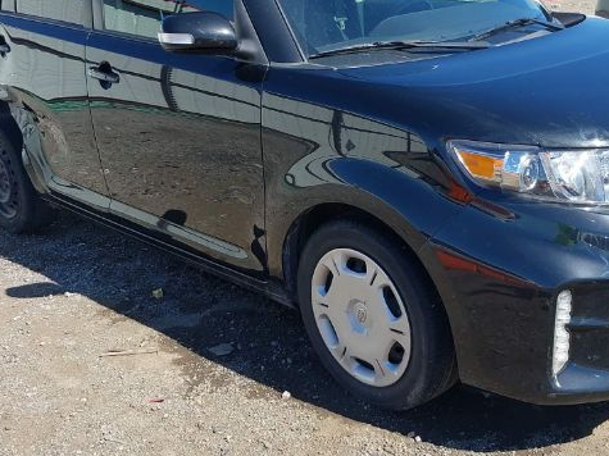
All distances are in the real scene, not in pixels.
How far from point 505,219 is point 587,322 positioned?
416mm

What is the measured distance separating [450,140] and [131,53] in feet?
6.10

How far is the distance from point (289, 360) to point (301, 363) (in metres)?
0.06

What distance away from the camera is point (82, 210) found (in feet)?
16.0

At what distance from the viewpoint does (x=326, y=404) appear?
3.59 m

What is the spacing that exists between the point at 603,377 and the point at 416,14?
5.88ft

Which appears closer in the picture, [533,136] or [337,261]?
[533,136]

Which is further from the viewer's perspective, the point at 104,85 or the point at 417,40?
the point at 104,85

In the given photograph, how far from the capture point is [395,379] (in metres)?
3.31

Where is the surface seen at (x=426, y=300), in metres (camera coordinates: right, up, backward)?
(0.42, -0.25, -3.05)

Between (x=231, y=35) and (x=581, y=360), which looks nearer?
(x=581, y=360)

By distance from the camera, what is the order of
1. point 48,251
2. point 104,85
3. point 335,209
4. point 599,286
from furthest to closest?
point 48,251 → point 104,85 → point 335,209 → point 599,286

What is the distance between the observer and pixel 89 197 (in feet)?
15.6

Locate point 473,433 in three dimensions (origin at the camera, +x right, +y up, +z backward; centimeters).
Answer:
(63, -77, -332)

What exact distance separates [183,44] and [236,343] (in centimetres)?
143

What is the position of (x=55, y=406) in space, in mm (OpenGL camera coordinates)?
(-1029, -738, -3791)

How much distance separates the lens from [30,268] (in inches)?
207

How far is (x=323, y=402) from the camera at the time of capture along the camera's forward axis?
3.60 meters

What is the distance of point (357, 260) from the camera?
3305 millimetres

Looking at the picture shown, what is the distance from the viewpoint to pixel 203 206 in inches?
156

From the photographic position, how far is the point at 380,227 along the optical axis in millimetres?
3180

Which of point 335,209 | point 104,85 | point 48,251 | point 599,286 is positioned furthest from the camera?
point 48,251

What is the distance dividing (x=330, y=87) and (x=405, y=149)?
1.45 feet
